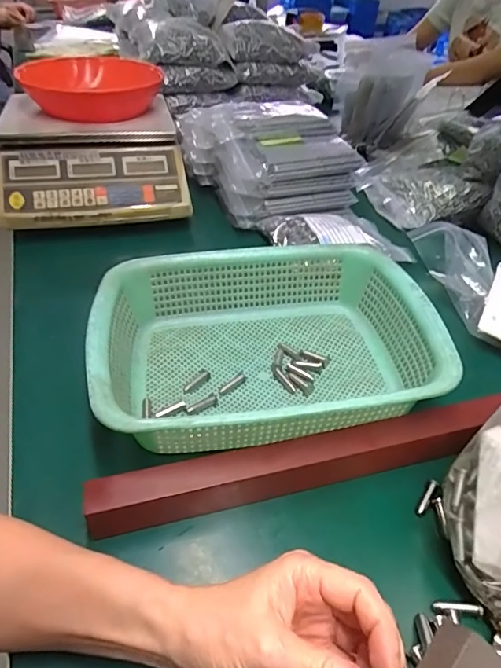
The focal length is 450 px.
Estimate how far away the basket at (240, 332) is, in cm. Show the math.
Edges: (86, 374), (454, 342)
True span ≈ 35.1 cm
Span in pixels = √((454 − 86)² + (374 − 342)²) = 369 px
Depth = focal length × true span ÷ span in pixels = 450 × 35.1 ÷ 369 = 42.8 cm
